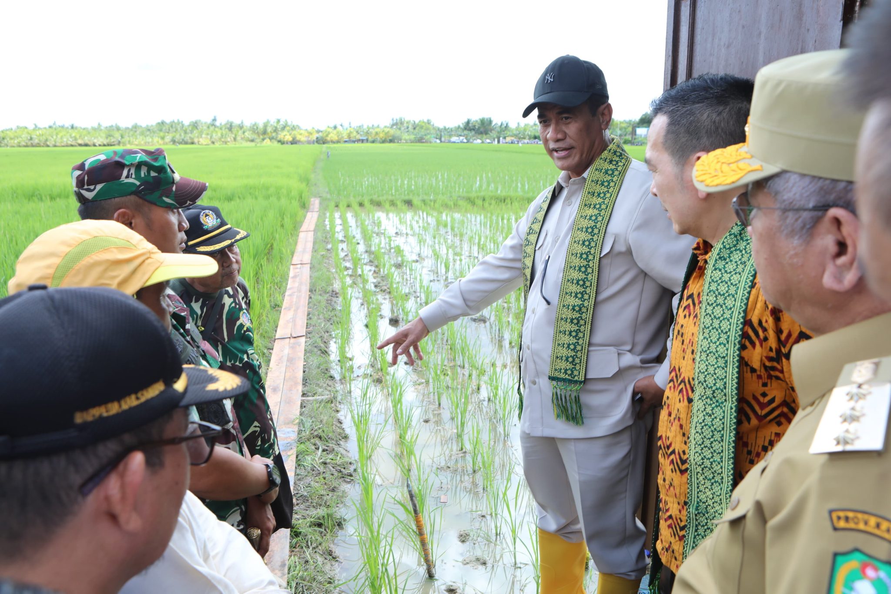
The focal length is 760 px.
The nearer to the camera, of the camouflage cap at x=134, y=179 and the tan peaked cap at x=789, y=126, is the tan peaked cap.
The depth of the black baseball cap at x=568, y=84 is 1.56 metres.
Between the yellow baseball cap at x=102, y=259 and the spot at x=621, y=292, the more distant from the lens is the spot at x=621, y=292.
The spot at x=597, y=408 is at a depth of 1.51 metres.
The distance from the camera to the spot at x=587, y=387 is 1.52 metres.
From the lens, the spot at x=79, y=262 is about 1.04 metres away.
Between the tan peaked cap at x=789, y=126 and the spot at x=79, y=262, the distance is 0.90 metres.
